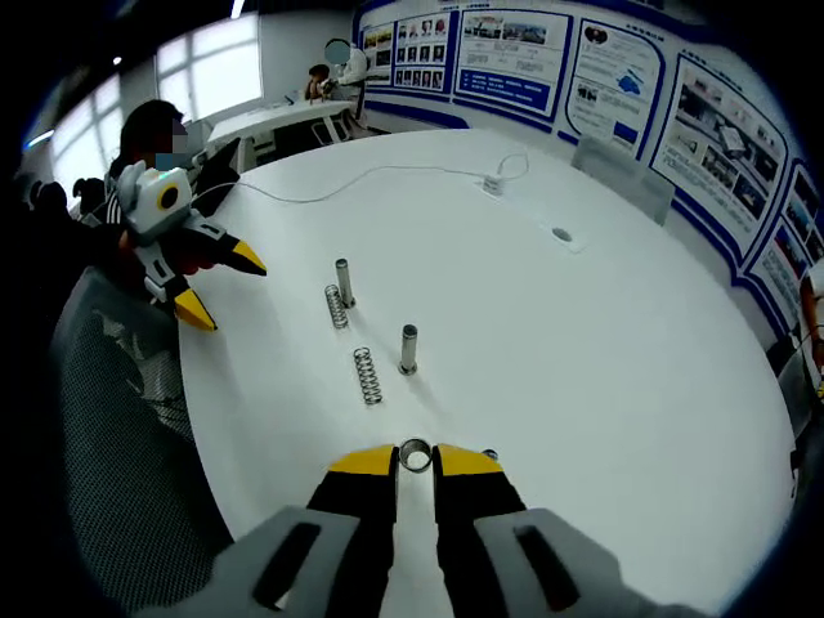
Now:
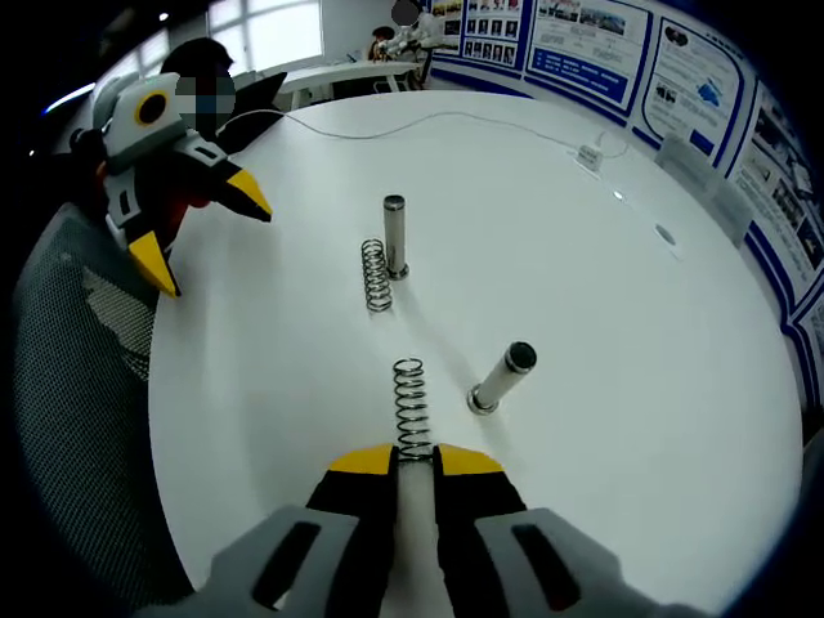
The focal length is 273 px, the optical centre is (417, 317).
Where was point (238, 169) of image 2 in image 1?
[238, 240]
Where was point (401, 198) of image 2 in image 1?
[345, 261]
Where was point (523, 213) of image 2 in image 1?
[431, 248]
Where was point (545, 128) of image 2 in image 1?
[460, 162]
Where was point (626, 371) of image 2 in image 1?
[512, 340]
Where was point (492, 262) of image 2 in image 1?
[409, 287]
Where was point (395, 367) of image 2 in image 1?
[355, 357]
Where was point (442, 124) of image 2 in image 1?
[372, 178]
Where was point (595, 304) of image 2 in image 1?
[485, 301]
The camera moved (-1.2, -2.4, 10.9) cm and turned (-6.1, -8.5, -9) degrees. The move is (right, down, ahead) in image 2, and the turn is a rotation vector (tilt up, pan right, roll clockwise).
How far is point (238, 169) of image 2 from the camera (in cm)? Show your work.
In image 1: (238, 240)
Lens distortion: too large to triangulate
Depth ≈ 14.7 cm
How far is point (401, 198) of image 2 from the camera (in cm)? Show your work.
In image 1: (345, 261)
Lens distortion: too large to triangulate
Depth ≈ 13.6 cm
